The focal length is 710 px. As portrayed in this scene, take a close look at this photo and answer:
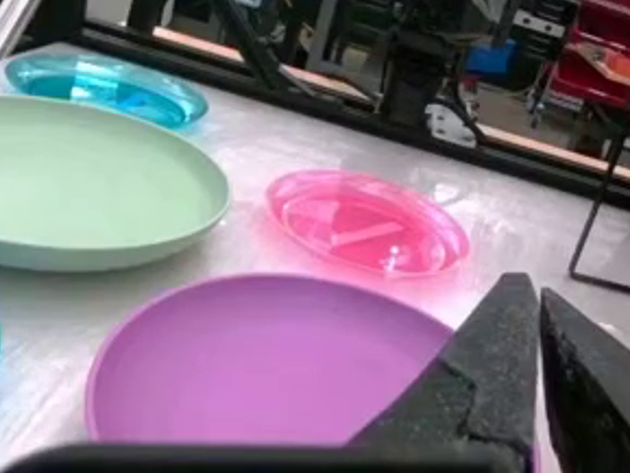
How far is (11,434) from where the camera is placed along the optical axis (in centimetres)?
30.0

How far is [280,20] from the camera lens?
2.23 m

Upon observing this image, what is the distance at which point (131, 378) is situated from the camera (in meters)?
0.33

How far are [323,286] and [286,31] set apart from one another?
193.1 cm

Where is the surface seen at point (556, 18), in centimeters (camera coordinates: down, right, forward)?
(-18.8, 20.7, 57.5)

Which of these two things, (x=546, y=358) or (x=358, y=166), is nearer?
(x=546, y=358)

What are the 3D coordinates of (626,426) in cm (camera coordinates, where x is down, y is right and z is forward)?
(1.7, 2.8, 6.1)

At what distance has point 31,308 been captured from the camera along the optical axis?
369 mm

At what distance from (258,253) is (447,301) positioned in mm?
124

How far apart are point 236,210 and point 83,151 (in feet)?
0.34

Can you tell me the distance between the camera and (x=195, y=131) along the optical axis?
61.5 centimetres

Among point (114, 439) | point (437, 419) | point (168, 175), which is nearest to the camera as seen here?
point (437, 419)

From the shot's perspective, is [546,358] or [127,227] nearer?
[546,358]

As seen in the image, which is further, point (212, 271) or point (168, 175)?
point (168, 175)

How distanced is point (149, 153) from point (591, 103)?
299.6cm

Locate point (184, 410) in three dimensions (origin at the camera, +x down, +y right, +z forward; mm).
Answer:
(73, -53, 324)

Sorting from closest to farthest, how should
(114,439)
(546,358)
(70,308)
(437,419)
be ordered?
1. (437,419)
2. (546,358)
3. (114,439)
4. (70,308)

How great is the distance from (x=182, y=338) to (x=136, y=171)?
0.556ft

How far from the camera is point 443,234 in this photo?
1.758ft

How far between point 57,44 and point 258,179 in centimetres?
30.4

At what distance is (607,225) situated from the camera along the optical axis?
645 millimetres

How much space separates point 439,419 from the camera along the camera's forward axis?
64mm

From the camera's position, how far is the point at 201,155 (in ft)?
1.61
